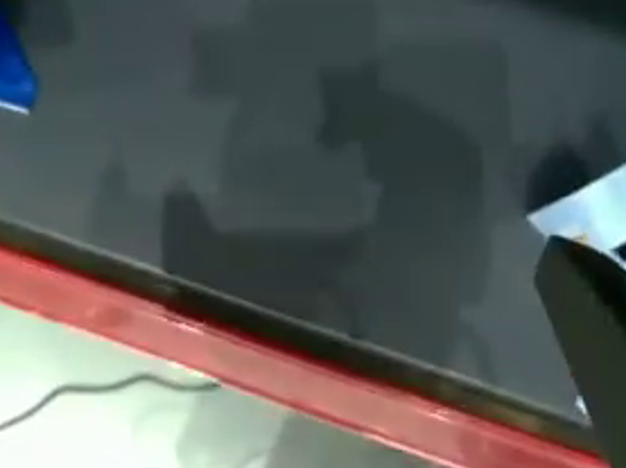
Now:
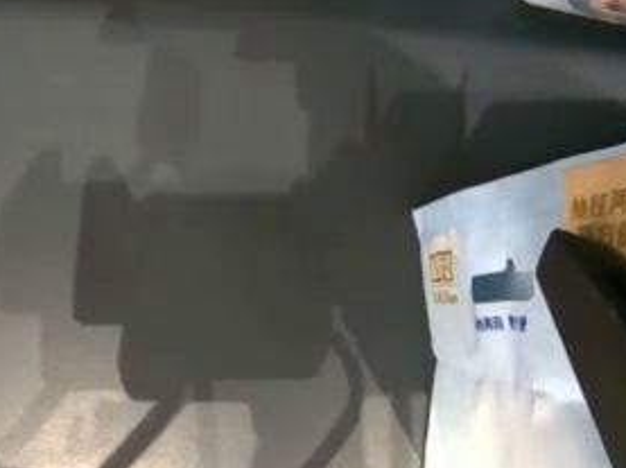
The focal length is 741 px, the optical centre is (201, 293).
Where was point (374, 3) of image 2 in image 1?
out of view
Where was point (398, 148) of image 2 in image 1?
out of view
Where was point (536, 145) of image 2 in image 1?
out of view
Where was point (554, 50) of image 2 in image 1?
out of view
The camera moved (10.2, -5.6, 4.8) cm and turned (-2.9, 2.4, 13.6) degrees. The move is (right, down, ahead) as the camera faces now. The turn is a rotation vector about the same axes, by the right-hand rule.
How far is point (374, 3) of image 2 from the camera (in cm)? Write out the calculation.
Match in image 1: out of view, so can't triangulate
Depth ≈ 20.5 cm
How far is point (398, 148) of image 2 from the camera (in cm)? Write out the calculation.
Match in image 1: out of view, so can't triangulate
Depth ≈ 20.5 cm
